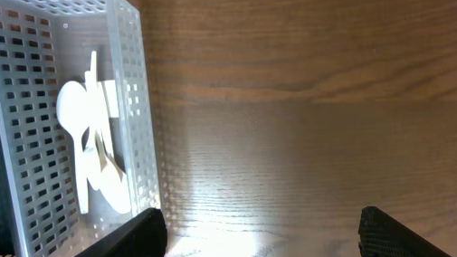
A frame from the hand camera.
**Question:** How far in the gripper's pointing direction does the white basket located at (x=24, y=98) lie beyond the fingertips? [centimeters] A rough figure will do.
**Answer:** About 21 cm.

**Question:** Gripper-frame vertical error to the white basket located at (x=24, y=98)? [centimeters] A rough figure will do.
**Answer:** Down 3 cm.

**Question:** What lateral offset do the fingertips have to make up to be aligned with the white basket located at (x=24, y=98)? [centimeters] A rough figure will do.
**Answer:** Left 24 cm.

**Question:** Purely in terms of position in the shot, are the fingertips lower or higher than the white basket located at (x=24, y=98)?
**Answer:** Lower.

